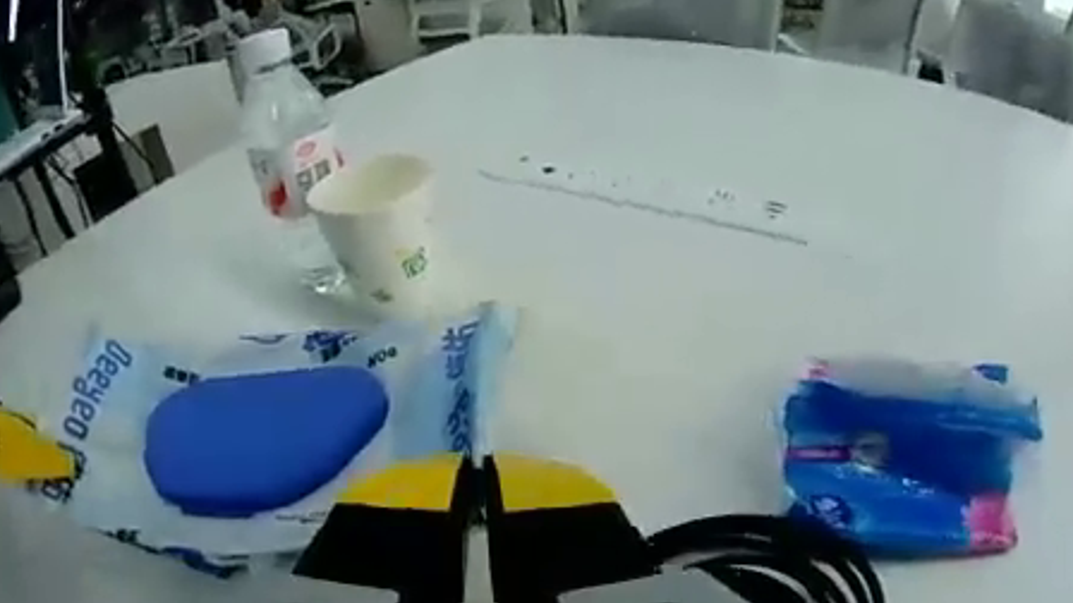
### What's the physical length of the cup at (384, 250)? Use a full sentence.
Tip to tip, the cup at (384, 250) measures about 9.1 cm.

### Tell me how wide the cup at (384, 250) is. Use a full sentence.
The width across the cup at (384, 250) works out to 6.1 cm.

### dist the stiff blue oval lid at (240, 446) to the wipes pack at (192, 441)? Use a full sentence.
The stiff blue oval lid at (240, 446) and the wipes pack at (192, 441) sit about 2.5 cm from each other.

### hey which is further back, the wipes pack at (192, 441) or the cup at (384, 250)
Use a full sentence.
Between the wipes pack at (192, 441) and the cup at (384, 250), the one lying at greater depth is the cup.

